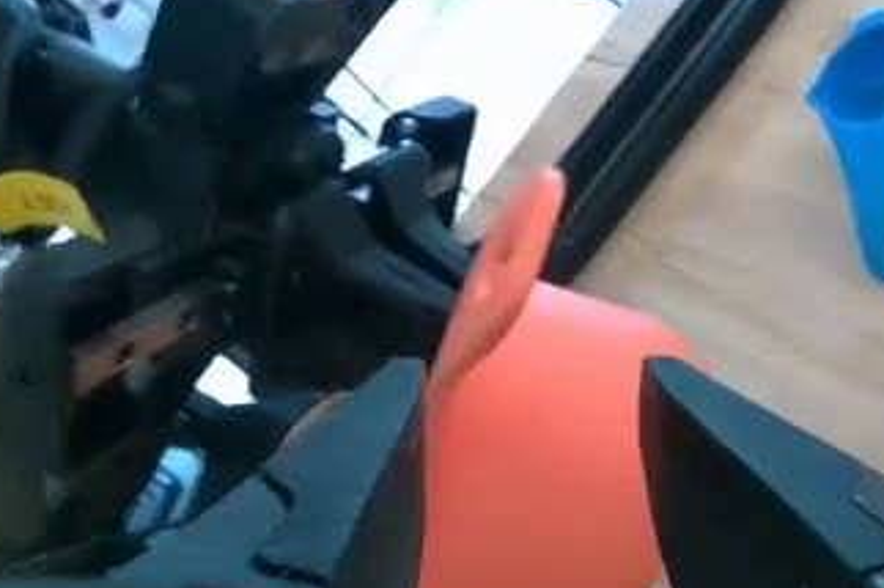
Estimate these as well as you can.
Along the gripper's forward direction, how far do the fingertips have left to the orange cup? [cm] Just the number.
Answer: 3.9
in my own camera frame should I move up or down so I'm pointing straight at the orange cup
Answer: down
